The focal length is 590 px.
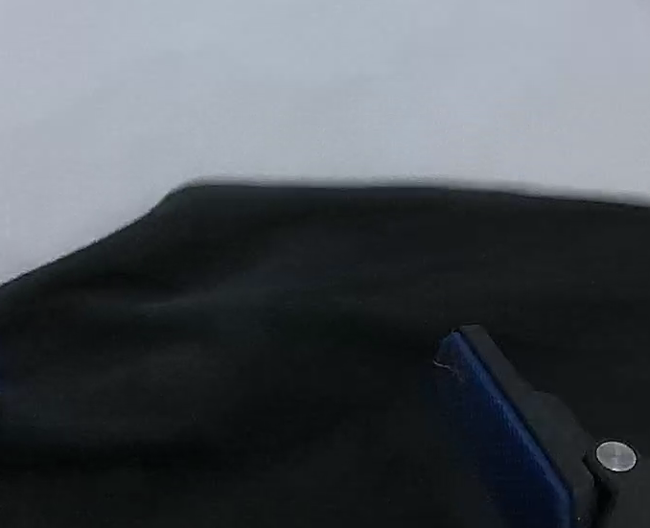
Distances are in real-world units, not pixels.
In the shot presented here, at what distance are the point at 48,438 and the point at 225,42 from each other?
0.186 m

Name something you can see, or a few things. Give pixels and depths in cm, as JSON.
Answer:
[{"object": "white bed", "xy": [139, 12], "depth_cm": 24.3}]

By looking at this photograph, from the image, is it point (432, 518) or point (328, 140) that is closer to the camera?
point (432, 518)

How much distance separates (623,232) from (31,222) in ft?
0.838

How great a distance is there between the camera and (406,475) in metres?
0.162

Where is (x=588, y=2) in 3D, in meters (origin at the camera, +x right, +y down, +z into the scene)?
(0.243, -0.218, 0.457)

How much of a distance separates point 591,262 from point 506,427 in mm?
174

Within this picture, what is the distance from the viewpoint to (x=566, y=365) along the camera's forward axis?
0.209 metres

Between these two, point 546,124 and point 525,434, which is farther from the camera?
point 546,124

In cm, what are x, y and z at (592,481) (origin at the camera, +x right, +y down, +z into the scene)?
(4.0, 3.2, 7.7)

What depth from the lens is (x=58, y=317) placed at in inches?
5.90

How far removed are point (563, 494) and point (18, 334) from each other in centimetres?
13.3

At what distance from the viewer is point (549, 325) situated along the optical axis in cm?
21.3

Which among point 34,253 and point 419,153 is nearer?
point 34,253

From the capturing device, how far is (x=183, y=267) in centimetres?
17.2

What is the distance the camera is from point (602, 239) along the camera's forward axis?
0.835ft

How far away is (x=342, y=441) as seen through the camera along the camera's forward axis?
162 millimetres

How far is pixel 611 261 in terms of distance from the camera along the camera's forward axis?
0.249 meters
